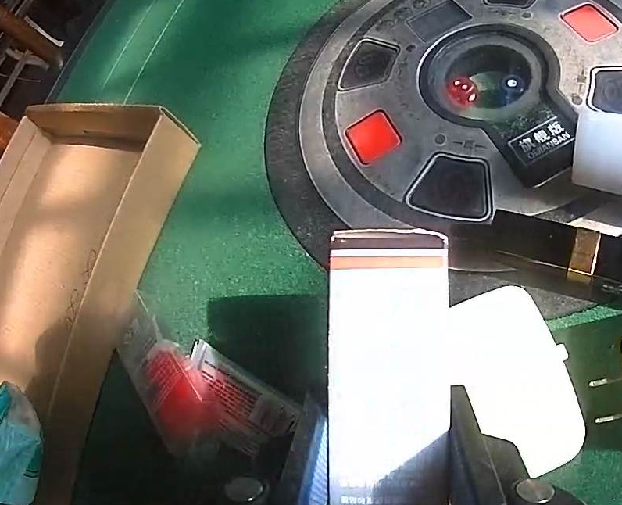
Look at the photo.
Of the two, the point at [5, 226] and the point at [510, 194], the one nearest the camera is the point at [510, 194].
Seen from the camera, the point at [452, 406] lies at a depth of 101 mm.
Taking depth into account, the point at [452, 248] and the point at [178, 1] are 335 mm apart.
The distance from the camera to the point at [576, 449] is 121 mm.
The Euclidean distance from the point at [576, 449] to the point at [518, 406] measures 24 mm.
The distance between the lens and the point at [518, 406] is 133 mm.
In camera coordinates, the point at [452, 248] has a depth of 182 mm.
